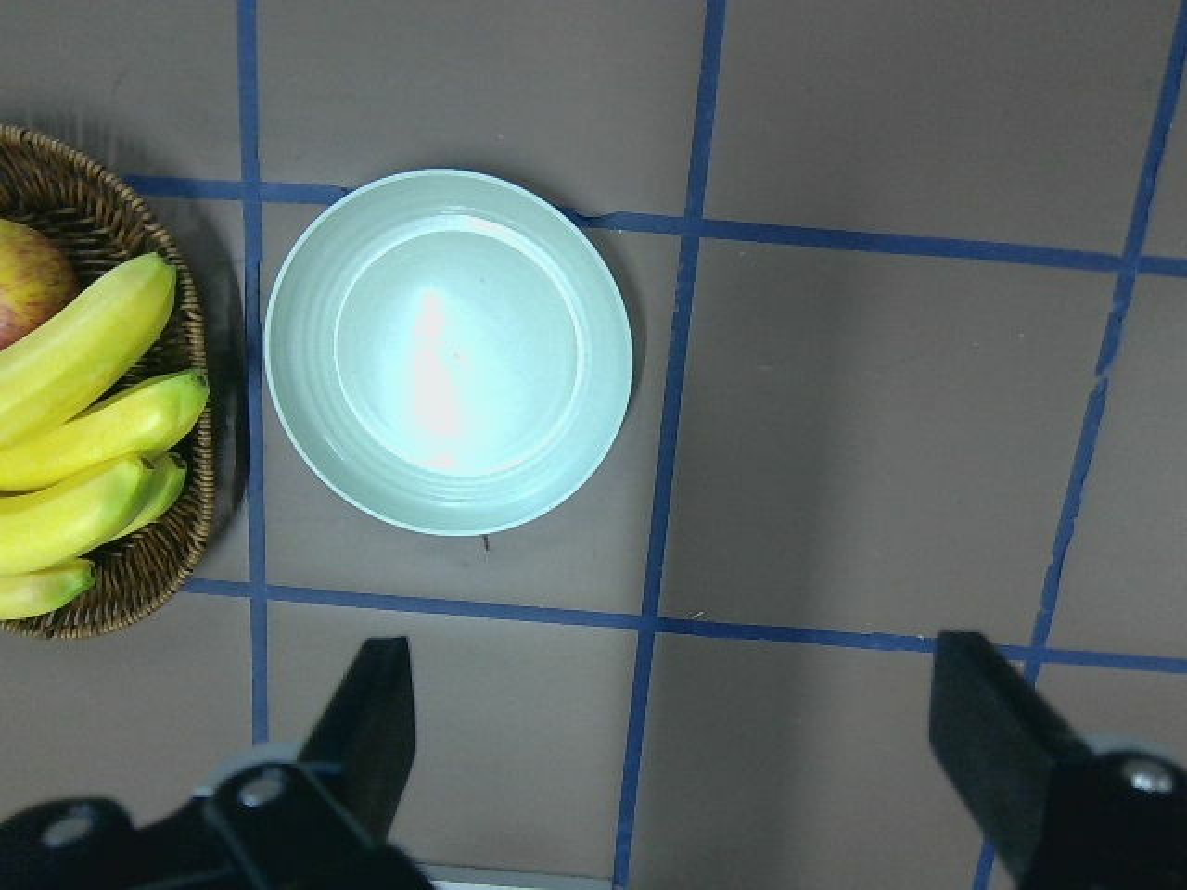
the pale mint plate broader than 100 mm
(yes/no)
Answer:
yes
